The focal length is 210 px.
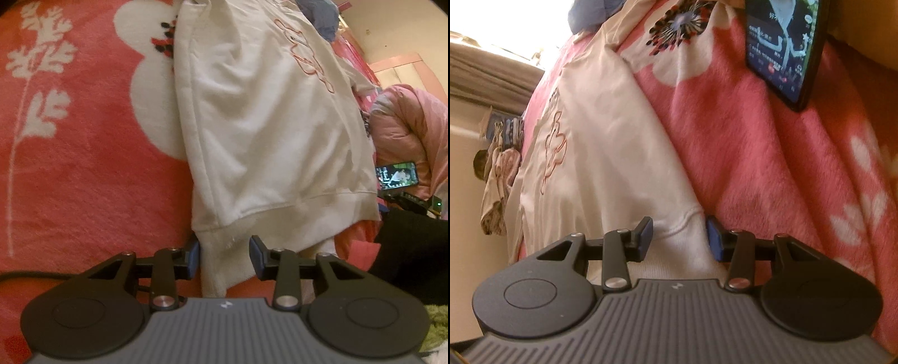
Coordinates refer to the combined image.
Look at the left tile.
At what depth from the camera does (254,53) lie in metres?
0.219

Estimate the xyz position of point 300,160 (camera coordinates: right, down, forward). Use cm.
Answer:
(8.3, -3.9, 22.1)

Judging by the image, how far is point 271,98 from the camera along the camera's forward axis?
0.214 m

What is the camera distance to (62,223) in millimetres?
107

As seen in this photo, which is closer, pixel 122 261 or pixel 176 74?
pixel 122 261

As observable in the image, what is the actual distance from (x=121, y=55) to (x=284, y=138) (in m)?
0.184

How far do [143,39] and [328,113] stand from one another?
26.9 cm

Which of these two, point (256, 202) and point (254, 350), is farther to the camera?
point (256, 202)

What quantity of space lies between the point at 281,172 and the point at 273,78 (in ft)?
0.404

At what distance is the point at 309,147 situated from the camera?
0.772ft

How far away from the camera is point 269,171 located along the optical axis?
0.195 m

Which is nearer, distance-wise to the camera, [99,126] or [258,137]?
[99,126]

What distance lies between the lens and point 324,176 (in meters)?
0.253

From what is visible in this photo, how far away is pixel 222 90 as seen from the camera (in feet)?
0.572

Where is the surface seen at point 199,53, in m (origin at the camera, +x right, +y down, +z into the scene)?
(-0.025, -0.140, 0.173)

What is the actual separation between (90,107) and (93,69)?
39 millimetres

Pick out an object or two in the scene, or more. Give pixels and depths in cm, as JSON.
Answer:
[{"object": "pink flowered blanket", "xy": [84, 174], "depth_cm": 12.1}, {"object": "white sweatshirt", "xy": [269, 134], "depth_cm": 20.0}]

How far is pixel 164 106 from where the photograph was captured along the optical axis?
16.3 cm
